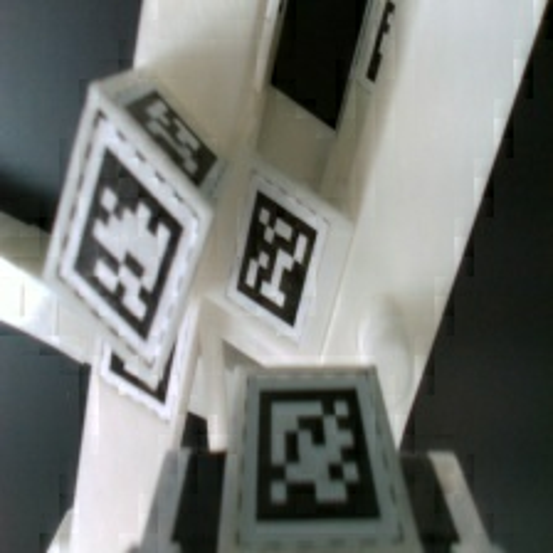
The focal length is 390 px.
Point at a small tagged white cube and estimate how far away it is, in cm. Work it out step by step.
Pixel: (134, 213)
Endpoints: (61, 207), (204, 245)
Span in pixels = sqrt((204 - 61)^2 + (245 - 207)^2) = 148 px
Actual span: about 3.3 cm
Distance from the camera = focal length * actual span / span in pixels = 390 * 3.3 / 148 = 8.7 cm
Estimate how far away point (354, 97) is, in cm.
17.6
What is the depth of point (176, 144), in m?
0.096
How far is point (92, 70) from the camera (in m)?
0.211
